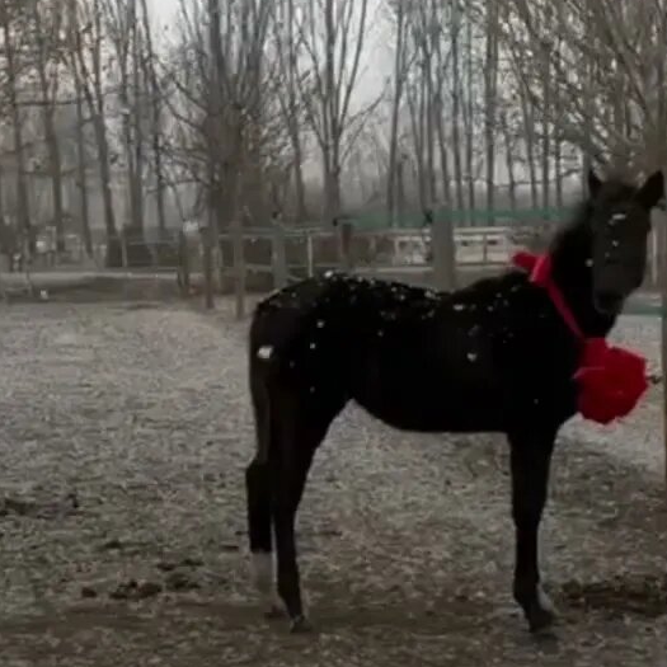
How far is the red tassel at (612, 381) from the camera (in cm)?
416.4
